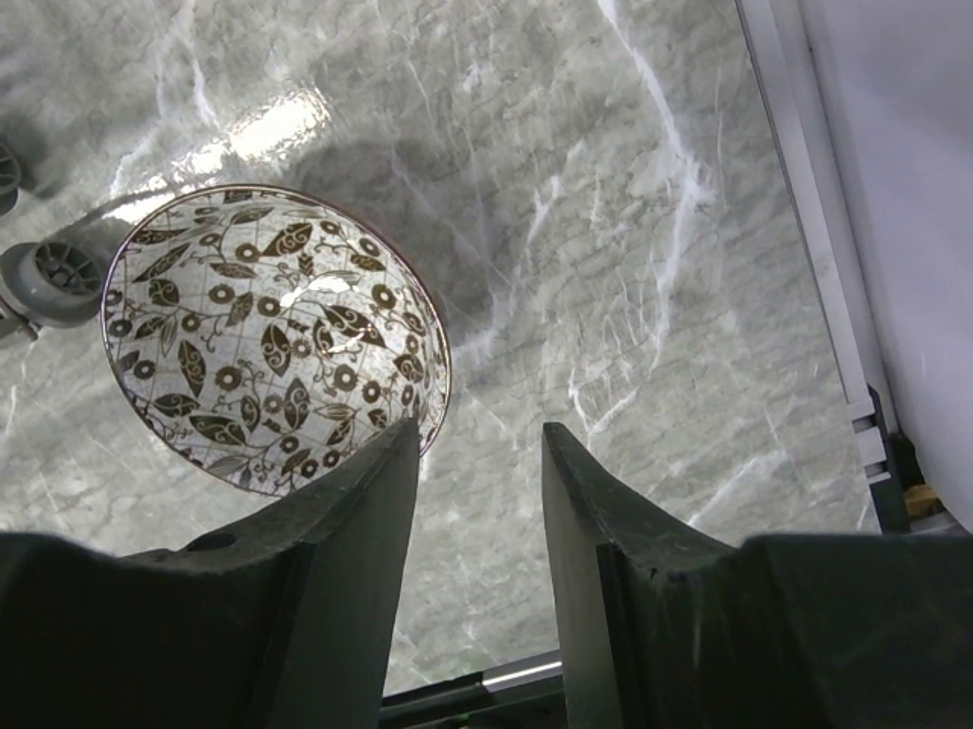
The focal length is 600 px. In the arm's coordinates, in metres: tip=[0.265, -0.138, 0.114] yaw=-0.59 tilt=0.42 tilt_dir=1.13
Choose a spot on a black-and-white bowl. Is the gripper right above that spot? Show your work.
Black-and-white bowl: pixel (274, 334)
Spot straight below the gripper: (504, 292)
Offset right in the picture ≈ -0.094 m
Offset up in the picture ≈ -0.016 m
Picture right, in the arm's axes = (cos(yaw), sin(yaw)) = (cos(-0.59), sin(-0.59)) = (0.831, -0.556)
Picture up, in the arm's axes = (-sin(yaw), cos(yaw)) = (0.556, 0.831)
Move = offset right · picture right + offset up · picture up = -0.094 · (0.831, -0.556) + (-0.016) · (0.556, 0.831) = (-0.087, 0.039) m
Target = tip + move = (0.265, -0.138) + (-0.087, 0.039) = (0.178, -0.099) m
Length of the move = √((-0.087)² + 0.039²) = 0.095 m
Lined up (within 0.02 m)? 0.095 ≥ 0.02, so no
